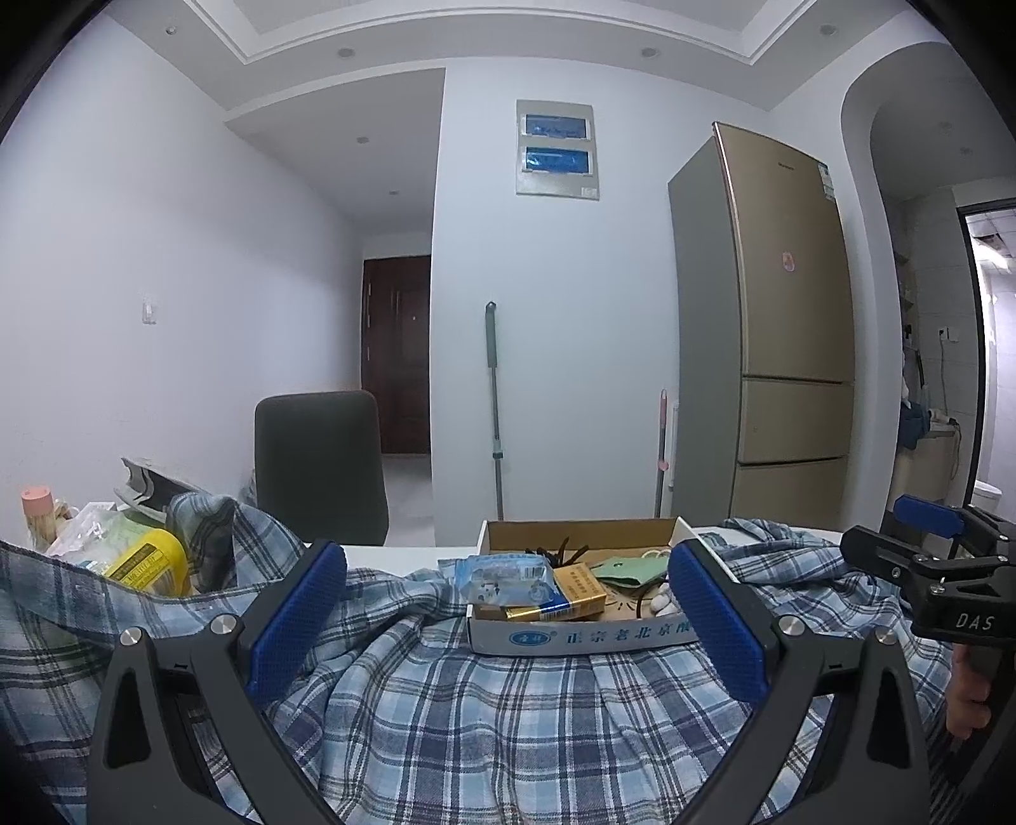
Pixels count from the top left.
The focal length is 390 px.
Taking its longest dimension, the blue packet measures about 8.3 cm.
